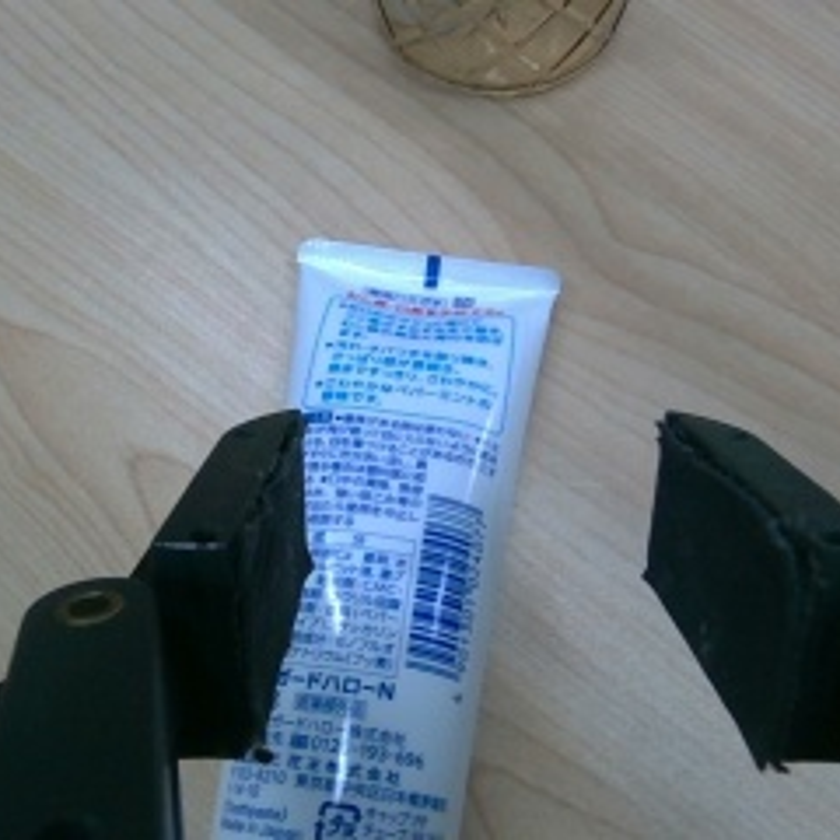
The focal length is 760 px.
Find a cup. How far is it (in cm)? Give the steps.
Position in the image: (505, 43)
Opposite edges: (393, 49), (600, 49)
Size in the image = 600 - 393 = 207 px
Physical size ≈ 5.5 cm
Depth = focal length · physical size / size in the image = 760 · 5.5 / 207 = 20.2 cm
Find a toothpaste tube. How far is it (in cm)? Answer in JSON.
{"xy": [418, 404], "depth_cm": 16.6}
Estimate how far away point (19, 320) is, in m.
0.185
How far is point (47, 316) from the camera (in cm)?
18.5
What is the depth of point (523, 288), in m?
0.176
